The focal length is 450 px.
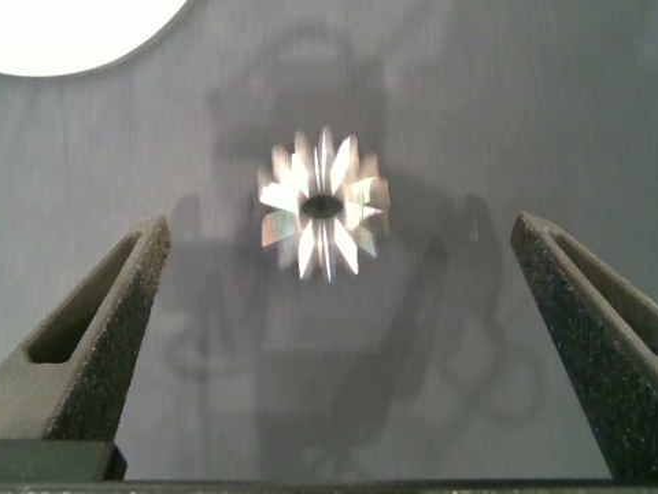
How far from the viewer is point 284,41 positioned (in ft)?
0.473

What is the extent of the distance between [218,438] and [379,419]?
71 mm

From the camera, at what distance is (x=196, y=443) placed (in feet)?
0.633

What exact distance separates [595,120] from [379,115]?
0.073 metres

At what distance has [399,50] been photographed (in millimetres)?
146

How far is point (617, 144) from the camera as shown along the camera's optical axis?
15.8 cm

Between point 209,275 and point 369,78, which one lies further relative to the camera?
point 209,275

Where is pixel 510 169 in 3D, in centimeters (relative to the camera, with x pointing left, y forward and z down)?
(-6.3, 15.9, -2.7)

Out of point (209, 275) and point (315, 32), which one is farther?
point (209, 275)

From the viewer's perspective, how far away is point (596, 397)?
3.58 inches

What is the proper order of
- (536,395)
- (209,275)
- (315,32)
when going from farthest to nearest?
(536,395), (209,275), (315,32)

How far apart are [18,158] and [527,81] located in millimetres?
179

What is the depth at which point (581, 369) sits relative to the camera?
9.6 cm

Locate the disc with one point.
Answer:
[34, 33]

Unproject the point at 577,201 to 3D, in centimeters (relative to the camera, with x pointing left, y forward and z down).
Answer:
(-8.8, 16.3, -1.6)

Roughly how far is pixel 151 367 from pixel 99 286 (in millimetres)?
101

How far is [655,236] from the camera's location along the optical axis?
0.168 metres

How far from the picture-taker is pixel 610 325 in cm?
8.7
